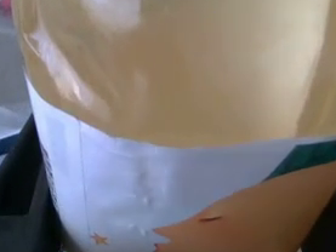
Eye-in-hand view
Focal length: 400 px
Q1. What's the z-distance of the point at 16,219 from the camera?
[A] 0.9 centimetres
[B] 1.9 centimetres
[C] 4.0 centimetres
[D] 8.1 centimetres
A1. D

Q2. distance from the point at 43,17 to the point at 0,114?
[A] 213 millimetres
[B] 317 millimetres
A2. A

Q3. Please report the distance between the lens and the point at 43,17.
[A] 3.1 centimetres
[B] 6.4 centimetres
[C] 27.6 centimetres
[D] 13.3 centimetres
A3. B

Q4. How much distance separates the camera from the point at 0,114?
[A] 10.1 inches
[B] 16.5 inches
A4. A

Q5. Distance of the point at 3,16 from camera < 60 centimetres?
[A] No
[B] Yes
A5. B

